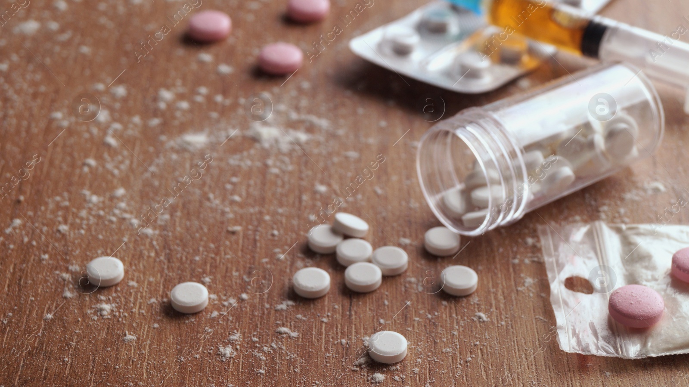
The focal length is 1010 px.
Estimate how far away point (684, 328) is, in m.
0.181
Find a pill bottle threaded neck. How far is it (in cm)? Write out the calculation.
Location: (470, 169)
Endpoints: (453, 117), (491, 228)
Size in pixels = sqrt((491 - 453)**2 + (228 - 117)**2) = 117 px
Real size ~ 2.4 cm
Distance = focal length * real size / size in pixels = 1010 * 2.4 / 117 = 20.7 cm
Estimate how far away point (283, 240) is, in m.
0.206
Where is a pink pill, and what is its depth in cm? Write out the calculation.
Location: (636, 306)
Endpoints: (608, 303), (663, 308)
Size in pixels = sqrt((663 - 608)**2 + (308 - 303)**2) = 55 px
Real size ~ 1.0 cm
Distance = focal length * real size / size in pixels = 1010 * 1.0 / 55 = 18.4 cm
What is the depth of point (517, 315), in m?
0.189
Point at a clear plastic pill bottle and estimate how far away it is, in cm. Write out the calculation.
Location: (537, 146)
Endpoints: (423, 191), (659, 98)
Size in pixels = sqrt((659 - 423)**2 + (191 - 98)**2) = 254 px
Real size ~ 5.2 cm
Distance = focal length * real size / size in pixels = 1010 * 5.2 / 254 = 20.7 cm
